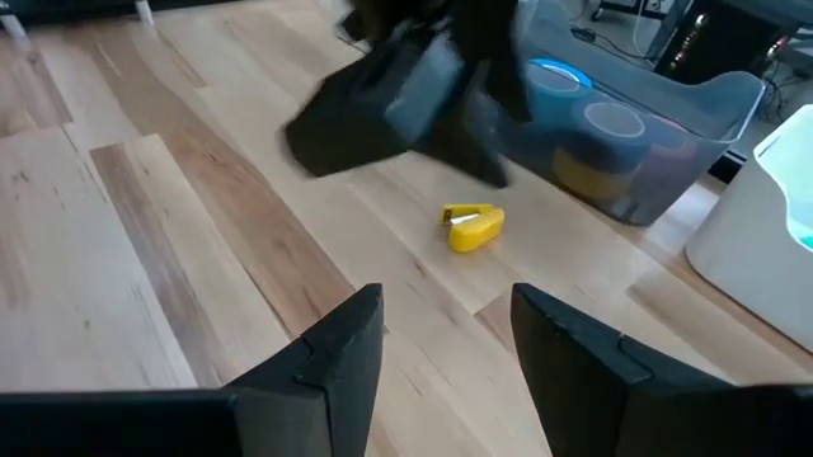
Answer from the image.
What advance is still needed to bring the fingertips level with the white bin at pixel (x=750, y=253)?
a. 124 mm
b. 179 mm
a.
Say whether the arm needs to shift left or right to align with the white bin at pixel (x=750, y=253).
a. left
b. right
b.
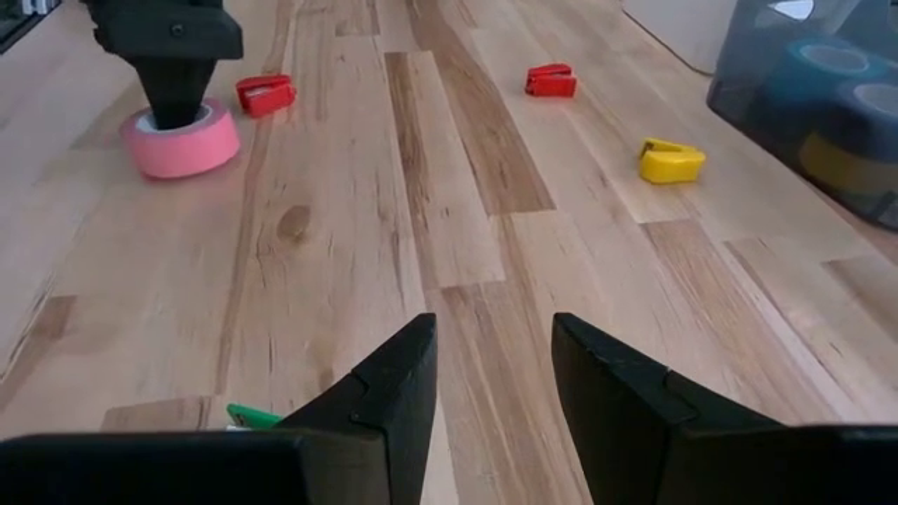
What advance is still needed to bring the fingertips level with the yellow stapler at pixel (x=671, y=162)?
a. 96 mm
b. 197 mm
c. 67 mm
d. 137 mm
b.
Say whether the arm needs to shift left or right to align with the yellow stapler at pixel (x=671, y=162).
a. left
b. right
b.
